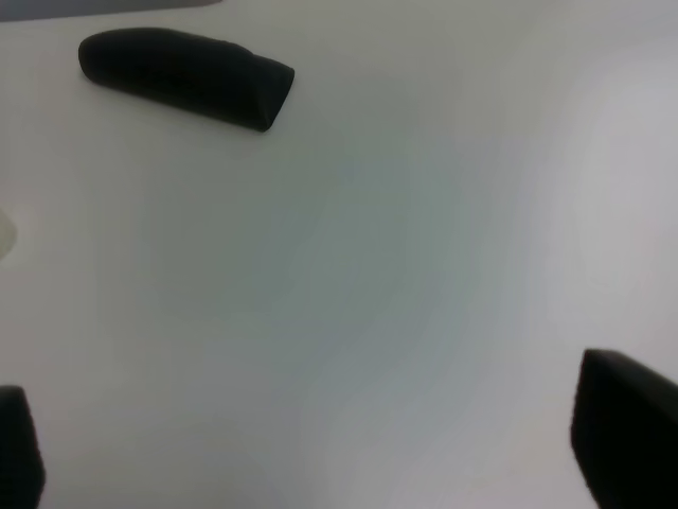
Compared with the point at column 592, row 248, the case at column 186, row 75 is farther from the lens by 3.0 in.
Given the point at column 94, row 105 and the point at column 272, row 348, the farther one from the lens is the point at column 94, row 105.
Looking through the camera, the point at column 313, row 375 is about 16.0 in away.
